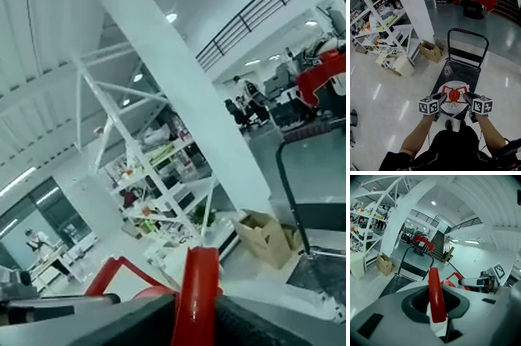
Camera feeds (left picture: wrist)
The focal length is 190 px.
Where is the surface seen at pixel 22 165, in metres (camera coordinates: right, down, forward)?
(-3.674, -0.276, 4.225)

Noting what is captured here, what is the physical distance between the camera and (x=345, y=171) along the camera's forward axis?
1.13 m

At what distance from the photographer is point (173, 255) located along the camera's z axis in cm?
132.5

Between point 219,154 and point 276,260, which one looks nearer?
point 276,260

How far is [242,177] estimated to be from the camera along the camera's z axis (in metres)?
1.39

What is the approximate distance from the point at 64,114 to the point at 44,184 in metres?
2.69

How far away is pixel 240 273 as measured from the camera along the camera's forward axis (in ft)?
4.17

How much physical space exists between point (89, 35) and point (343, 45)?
2.62 metres

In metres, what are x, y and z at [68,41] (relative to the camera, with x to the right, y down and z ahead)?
(-1.308, -1.651, 2.119)

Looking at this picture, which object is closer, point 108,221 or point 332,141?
point 332,141

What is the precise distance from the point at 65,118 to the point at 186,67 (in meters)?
3.60

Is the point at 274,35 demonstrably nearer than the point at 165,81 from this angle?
No

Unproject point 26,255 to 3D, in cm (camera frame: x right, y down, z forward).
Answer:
(-450.4, 230.2, 485.2)

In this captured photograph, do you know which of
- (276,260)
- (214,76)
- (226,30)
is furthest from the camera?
(214,76)

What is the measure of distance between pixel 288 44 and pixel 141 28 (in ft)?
25.22

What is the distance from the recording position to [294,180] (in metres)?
1.55

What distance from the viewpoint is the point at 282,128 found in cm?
305.6

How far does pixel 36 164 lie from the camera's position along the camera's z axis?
4871 millimetres

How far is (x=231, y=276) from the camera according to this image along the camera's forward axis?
1305 millimetres

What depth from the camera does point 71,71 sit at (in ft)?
8.23

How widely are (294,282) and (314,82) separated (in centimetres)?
159.0

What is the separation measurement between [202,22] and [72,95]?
6.21 meters

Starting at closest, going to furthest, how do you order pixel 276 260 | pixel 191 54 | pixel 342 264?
pixel 342 264, pixel 276 260, pixel 191 54
